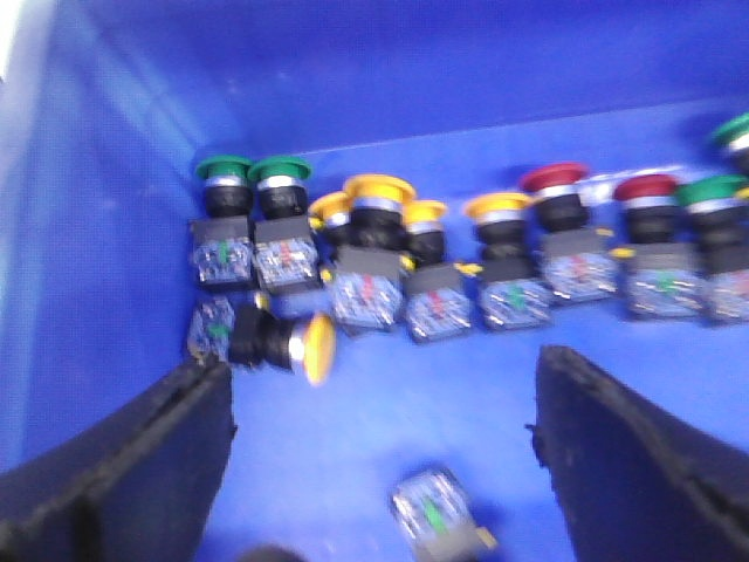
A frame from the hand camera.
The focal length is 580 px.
Give the depth of the dark red-capped button @ (653, 184) relative to the camera. Answer in a sentence.
The dark red-capped button @ (653, 184) is at a depth of 31.1 centimeters.
Looking at this frame, should the TCP go left to align with the dark red-capped button @ (653, 184)?
Nope.
